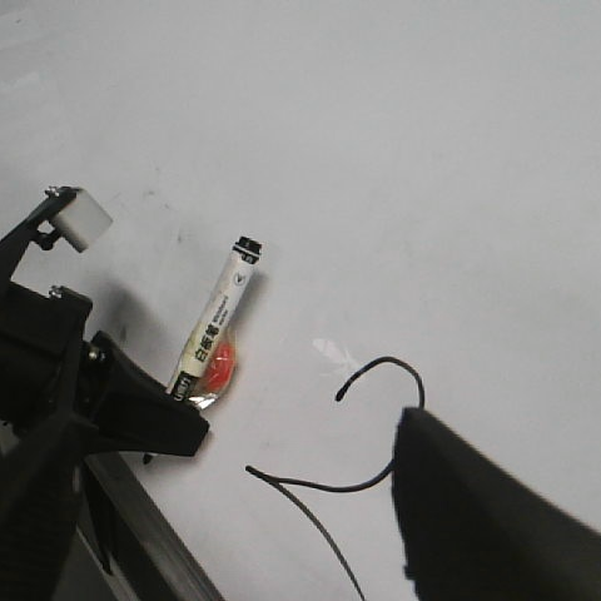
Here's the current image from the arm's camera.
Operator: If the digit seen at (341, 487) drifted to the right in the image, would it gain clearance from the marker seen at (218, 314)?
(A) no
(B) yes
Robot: (B)
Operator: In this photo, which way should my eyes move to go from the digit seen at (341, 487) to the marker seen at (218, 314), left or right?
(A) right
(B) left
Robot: (B)
